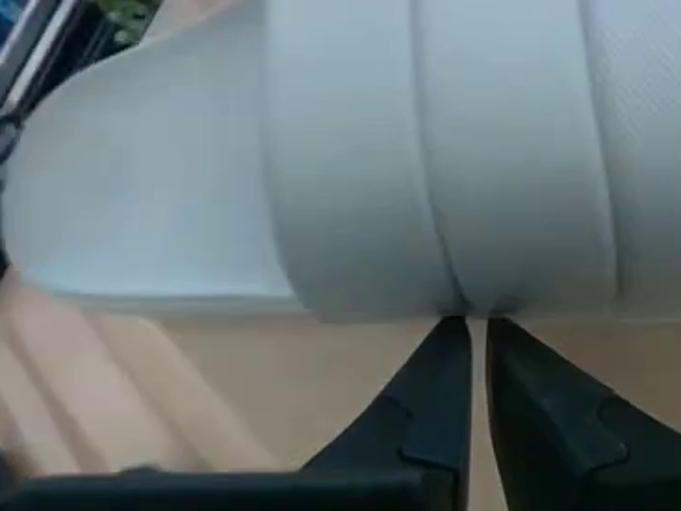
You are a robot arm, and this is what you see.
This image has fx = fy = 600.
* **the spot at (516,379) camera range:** 8.0 cm
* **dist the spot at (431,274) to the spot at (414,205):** 1.2 cm
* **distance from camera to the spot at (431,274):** 9.9 cm
